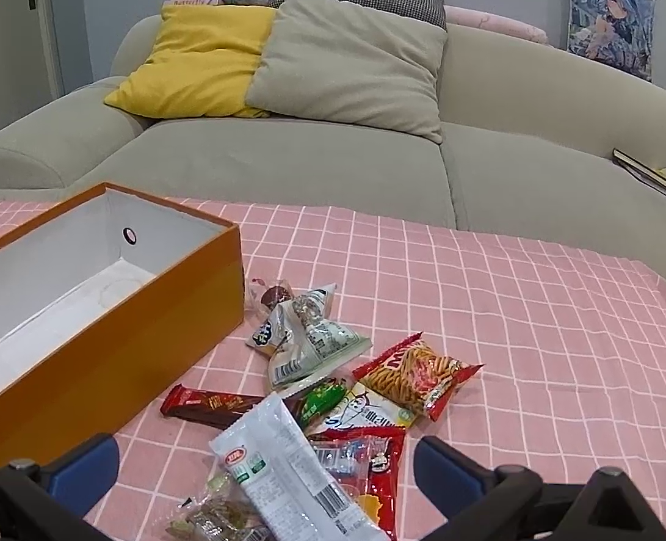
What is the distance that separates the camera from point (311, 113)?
98.9 cm

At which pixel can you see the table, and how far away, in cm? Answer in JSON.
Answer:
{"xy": [519, 310], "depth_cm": 52.6}

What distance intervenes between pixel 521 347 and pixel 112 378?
0.413m

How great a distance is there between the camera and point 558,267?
0.625 meters

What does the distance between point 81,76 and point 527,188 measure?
2751 millimetres

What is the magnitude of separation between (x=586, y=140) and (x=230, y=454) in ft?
4.261

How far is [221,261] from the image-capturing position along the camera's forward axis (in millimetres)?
405

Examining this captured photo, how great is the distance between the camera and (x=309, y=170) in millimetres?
794

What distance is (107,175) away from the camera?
78.7cm

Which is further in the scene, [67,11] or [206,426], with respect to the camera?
[67,11]

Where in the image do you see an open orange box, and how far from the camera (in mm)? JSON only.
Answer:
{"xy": [104, 359], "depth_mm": 308}

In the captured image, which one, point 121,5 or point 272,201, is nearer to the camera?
point 272,201

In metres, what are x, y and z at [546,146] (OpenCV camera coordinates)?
(0.561, -0.332, 1.071)

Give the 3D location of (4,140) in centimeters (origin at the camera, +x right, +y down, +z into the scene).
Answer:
(-69.7, -31.4, 78.3)

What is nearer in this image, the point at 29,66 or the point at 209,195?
the point at 209,195

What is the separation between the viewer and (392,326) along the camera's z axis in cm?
48.6

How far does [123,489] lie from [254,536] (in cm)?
11.9

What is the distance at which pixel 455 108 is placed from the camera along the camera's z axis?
1.162m

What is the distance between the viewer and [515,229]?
0.715 meters
